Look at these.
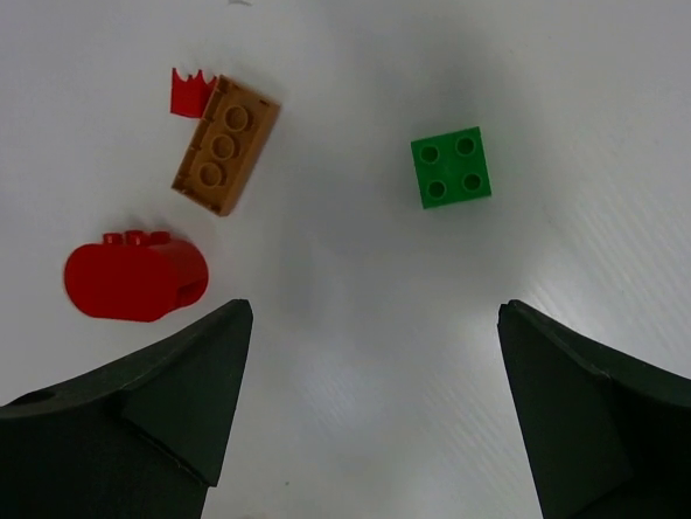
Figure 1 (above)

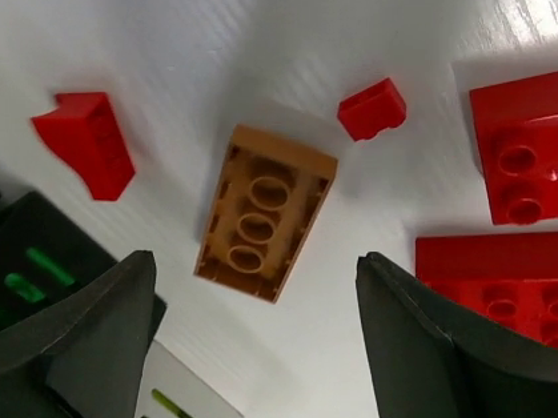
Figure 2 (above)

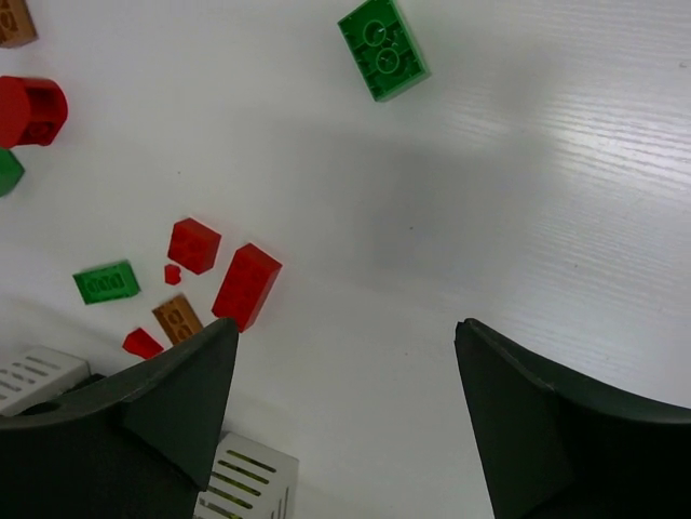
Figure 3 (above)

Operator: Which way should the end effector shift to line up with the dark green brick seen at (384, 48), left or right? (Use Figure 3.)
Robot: right
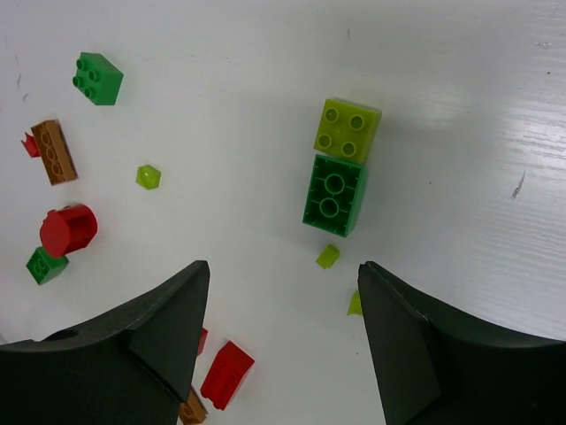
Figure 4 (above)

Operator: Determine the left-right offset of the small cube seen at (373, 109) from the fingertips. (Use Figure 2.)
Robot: 3.2 cm to the right
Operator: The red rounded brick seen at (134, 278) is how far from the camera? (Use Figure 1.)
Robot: ~22.4 cm
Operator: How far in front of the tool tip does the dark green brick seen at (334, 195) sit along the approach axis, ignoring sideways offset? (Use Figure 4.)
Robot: ~7.6 cm
